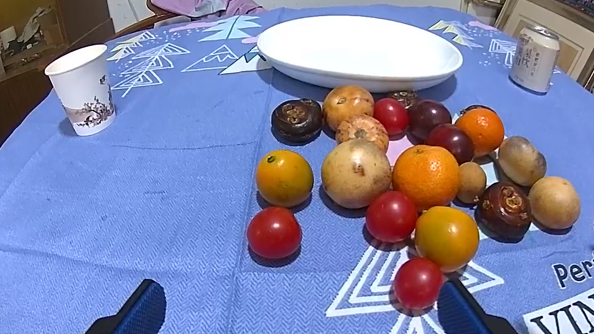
If the arm slides the paper cup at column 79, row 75 to the left in the image, does that move it away from or toward the red cherry tomato at column 274, row 233?
away from

If this photo were flipped left-to-right, would the red cherry tomato at column 274, row 233 be to the right or left of the paper cup?
left

Sorting the red cherry tomato at column 274, row 233 and the paper cup by pixel row counted from the top, smallest first, which ends up first in the list: the paper cup or the red cherry tomato at column 274, row 233?
the paper cup

